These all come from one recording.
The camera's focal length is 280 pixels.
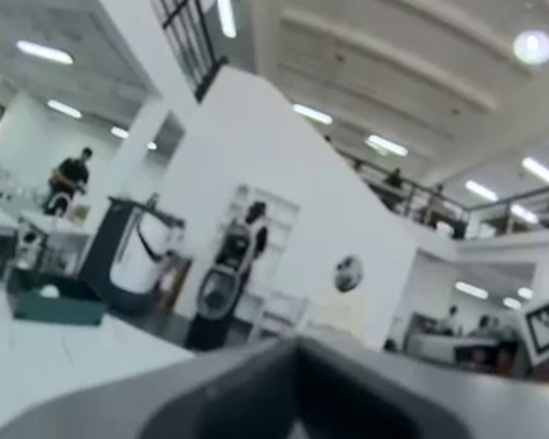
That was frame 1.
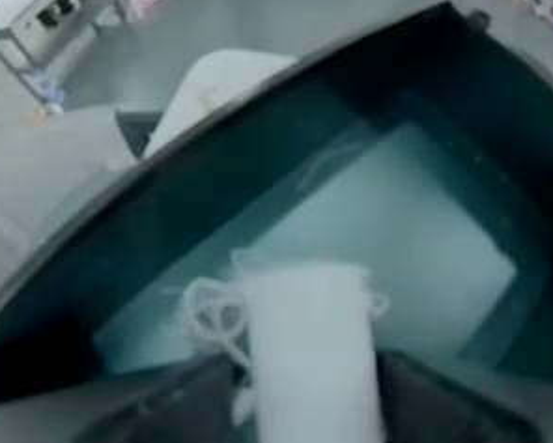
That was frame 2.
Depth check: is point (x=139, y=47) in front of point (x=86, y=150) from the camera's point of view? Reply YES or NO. NO
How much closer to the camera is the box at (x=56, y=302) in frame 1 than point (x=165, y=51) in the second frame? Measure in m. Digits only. 0.72
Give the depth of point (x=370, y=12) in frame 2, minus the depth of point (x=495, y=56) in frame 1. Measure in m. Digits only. -2.81
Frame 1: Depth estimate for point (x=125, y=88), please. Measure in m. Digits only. 3.67
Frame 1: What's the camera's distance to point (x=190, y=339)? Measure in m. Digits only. 2.62
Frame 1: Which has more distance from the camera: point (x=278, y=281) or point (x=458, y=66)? point (x=458, y=66)
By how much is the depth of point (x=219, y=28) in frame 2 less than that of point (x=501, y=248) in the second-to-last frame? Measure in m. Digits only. 2.74
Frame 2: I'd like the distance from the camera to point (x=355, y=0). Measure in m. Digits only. 1.39
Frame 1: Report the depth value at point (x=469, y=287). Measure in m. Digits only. 6.97
